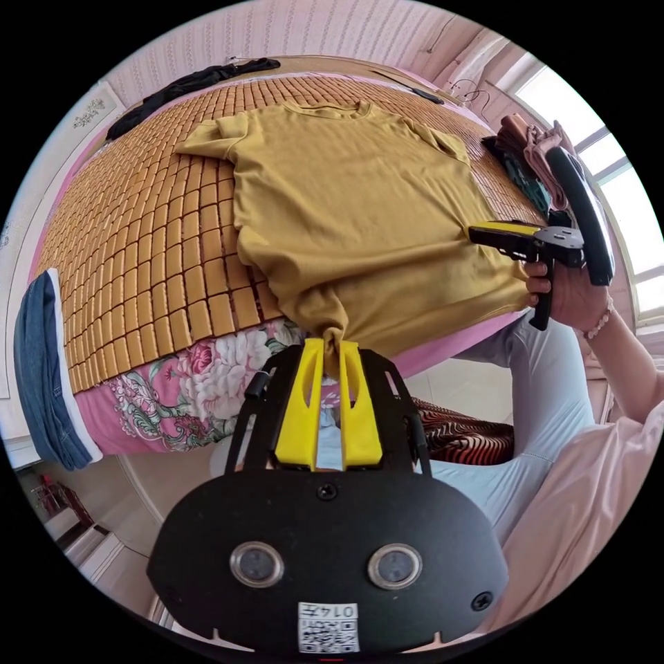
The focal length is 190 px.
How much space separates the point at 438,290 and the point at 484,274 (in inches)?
4.27

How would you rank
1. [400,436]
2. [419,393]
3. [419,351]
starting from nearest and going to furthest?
1. [400,436]
2. [419,351]
3. [419,393]

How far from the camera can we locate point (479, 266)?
230 millimetres

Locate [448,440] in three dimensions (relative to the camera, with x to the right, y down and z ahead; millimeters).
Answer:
(189, 173, 269)

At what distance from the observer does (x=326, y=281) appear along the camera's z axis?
0.586ft

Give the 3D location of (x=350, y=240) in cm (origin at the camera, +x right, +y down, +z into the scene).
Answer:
(1.5, -10.2, 19.0)

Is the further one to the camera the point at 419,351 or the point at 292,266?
the point at 419,351

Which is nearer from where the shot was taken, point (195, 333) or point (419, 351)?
point (195, 333)

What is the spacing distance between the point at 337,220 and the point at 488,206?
33.6 centimetres

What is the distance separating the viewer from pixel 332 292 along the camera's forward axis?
0.591 ft

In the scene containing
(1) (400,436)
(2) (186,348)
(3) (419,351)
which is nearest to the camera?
(1) (400,436)

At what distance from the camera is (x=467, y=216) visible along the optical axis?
0.789 ft

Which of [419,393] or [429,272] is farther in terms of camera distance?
[419,393]

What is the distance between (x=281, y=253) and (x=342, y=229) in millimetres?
77

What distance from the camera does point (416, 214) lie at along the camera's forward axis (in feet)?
0.706

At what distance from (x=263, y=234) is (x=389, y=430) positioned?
7.89 inches

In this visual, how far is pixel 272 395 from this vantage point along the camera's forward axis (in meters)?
0.081

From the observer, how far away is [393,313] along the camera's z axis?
0.648 ft

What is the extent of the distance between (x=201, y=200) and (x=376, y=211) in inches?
8.40

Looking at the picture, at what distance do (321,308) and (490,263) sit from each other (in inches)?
11.03

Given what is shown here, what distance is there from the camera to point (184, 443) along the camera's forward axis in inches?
6.41

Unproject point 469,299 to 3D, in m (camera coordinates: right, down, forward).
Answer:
(0.176, -0.049, 0.219)

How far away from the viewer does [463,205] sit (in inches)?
9.57
